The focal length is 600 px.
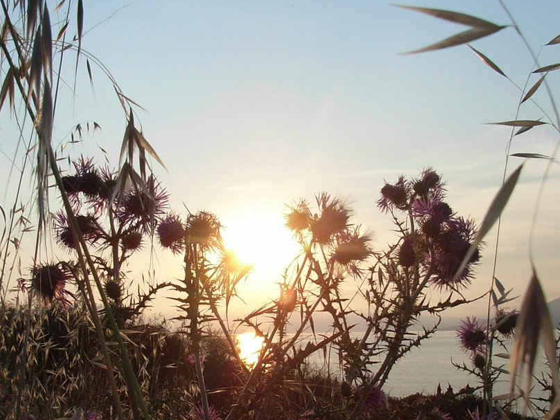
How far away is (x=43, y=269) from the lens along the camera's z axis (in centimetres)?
259

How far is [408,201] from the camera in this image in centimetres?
287

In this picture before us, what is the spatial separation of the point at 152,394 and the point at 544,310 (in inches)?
86.2

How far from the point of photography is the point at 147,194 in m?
1.35

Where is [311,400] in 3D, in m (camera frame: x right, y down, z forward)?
(0.11, 0.67, 2.07)

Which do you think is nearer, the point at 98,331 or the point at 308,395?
the point at 98,331

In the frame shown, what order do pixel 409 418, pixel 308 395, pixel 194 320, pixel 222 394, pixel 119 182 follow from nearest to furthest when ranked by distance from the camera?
pixel 119 182, pixel 194 320, pixel 308 395, pixel 409 418, pixel 222 394

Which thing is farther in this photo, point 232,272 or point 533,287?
point 232,272

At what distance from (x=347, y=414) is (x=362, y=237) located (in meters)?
0.70

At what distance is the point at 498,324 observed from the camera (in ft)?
4.63

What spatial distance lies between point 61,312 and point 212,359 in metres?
4.97

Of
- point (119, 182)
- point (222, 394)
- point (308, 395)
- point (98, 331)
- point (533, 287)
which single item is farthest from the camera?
point (222, 394)

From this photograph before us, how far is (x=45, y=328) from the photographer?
154 inches

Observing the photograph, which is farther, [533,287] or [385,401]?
[385,401]

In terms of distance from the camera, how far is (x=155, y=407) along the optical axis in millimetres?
2070

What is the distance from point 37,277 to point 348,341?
1272mm

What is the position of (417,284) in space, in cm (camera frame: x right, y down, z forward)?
(47, 26, 207)

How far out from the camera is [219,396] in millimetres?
6018

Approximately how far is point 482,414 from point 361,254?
684 mm

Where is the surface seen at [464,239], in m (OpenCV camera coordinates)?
(0.73, 0.12, 2.42)

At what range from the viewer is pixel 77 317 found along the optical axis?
2.07 meters

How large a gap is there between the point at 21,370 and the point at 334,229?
1243mm

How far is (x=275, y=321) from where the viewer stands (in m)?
1.81
